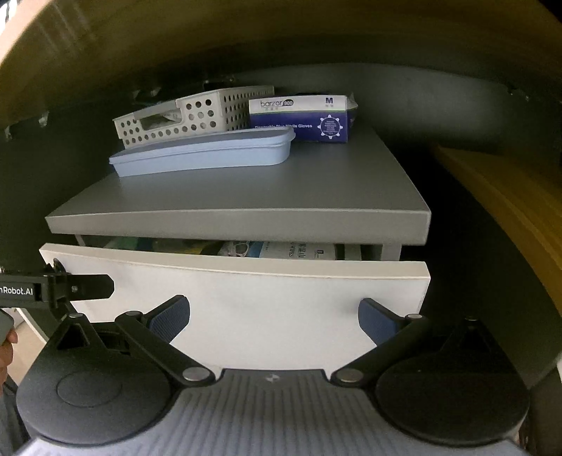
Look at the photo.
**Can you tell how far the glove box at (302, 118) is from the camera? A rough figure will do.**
About 31 centimetres.

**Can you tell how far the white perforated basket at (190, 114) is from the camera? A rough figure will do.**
About 32 centimetres.

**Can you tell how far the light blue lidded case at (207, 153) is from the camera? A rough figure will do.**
About 26 centimetres.

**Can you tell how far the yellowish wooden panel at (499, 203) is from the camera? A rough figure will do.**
About 21 centimetres.

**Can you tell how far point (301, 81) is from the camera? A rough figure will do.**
About 55 centimetres.

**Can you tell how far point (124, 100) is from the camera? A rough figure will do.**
About 44 centimetres.

